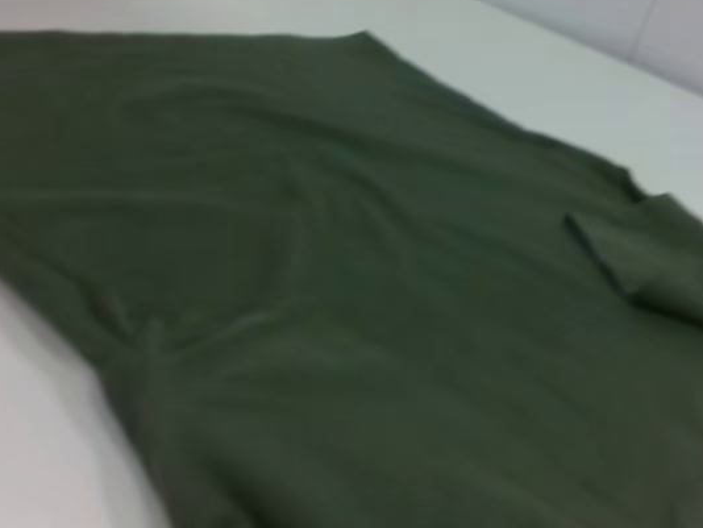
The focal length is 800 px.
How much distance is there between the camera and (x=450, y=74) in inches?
32.29

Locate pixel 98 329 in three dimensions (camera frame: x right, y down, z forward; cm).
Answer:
(-10.8, 2.8, 33.9)

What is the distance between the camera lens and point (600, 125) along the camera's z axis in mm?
777

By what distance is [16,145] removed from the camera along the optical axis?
1.570ft

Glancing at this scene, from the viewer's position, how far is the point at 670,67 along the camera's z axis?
3.298 feet

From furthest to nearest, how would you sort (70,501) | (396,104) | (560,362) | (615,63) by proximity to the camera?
(615,63)
(396,104)
(560,362)
(70,501)

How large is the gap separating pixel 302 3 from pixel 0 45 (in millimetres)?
417

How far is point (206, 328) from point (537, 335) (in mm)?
172

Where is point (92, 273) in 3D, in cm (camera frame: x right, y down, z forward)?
(-12.2, 0.4, 37.7)

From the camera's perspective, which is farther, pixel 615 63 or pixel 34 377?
pixel 615 63

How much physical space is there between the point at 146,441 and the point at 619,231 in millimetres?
369

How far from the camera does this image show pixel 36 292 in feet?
1.163

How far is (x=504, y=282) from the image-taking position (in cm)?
45.8

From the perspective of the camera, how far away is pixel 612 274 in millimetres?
487

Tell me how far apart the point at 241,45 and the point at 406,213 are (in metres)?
0.324

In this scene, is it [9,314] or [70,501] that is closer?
[70,501]

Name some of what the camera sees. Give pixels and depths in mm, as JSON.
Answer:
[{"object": "shirt", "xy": [308, 290], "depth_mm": 407}]

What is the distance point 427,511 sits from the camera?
11.36 inches
